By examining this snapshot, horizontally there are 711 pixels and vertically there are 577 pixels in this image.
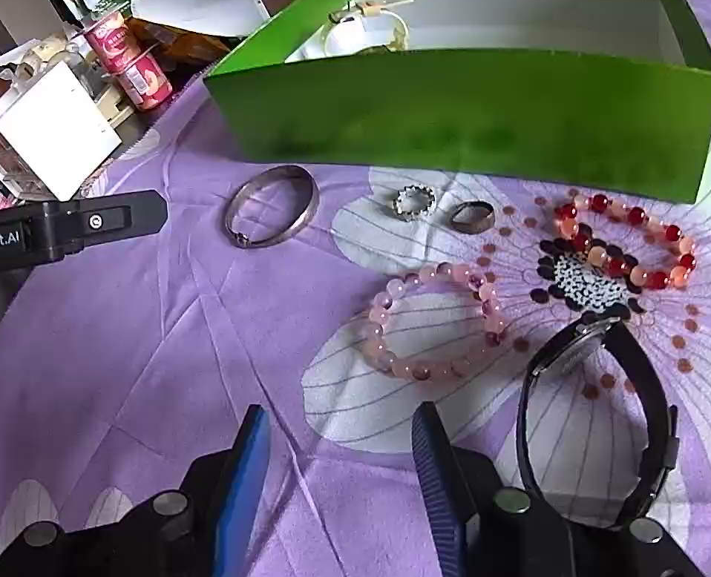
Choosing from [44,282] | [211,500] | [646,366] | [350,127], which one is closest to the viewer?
[211,500]

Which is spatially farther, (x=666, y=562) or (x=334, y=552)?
(x=334, y=552)

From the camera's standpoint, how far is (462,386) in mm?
168

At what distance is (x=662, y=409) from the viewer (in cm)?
12.0

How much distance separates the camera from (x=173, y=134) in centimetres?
38.1

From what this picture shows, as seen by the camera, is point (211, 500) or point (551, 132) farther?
point (551, 132)

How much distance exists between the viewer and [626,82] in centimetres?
14.9

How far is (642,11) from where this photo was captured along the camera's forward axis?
0.255 m

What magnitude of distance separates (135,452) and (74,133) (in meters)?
0.359

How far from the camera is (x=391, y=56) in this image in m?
0.191

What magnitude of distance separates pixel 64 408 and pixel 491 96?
0.284 m

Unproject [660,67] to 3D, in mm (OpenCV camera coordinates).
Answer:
(120, -88, 134)

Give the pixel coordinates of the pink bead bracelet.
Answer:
[436, 323]

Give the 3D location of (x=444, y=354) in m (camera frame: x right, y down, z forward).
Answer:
(0.036, 0.026, 0.178)

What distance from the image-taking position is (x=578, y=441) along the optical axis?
5.54 inches

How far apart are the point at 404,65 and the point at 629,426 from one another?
0.178 meters

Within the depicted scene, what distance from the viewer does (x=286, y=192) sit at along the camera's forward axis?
10.76 inches

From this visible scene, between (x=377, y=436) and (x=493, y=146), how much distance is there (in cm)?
14.7
